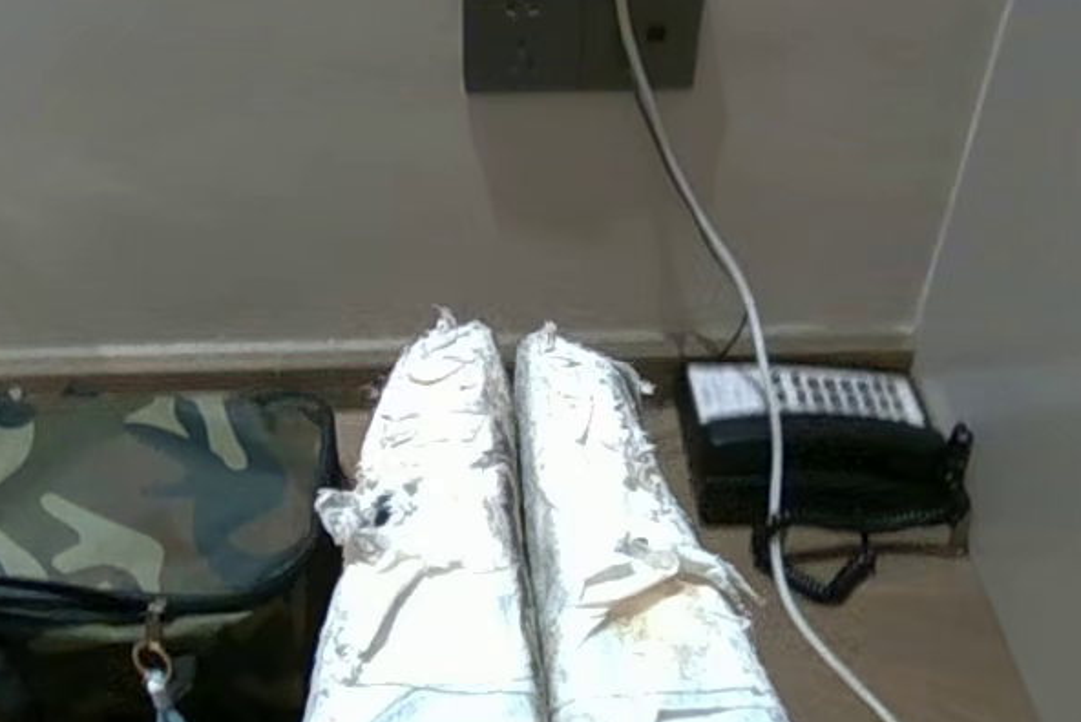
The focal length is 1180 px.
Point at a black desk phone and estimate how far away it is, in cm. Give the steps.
Location: (875, 474)
Opposite edges: (694, 479), (962, 487)
Size in pixels = sqrt((962 - 694)^2 + (487 - 479)^2) = 268 px
Real size ≈ 21.1 cm
Depth = focal length * real size / size in pixels = 1180 * 21.1 / 268 = 92.9 cm
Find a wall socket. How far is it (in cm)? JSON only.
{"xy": [541, 26], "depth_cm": 86.0}
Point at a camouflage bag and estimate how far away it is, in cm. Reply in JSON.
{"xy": [95, 551], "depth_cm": 77.1}
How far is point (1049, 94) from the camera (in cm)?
79.9
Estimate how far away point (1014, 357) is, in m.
0.864
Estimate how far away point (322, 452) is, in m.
0.829
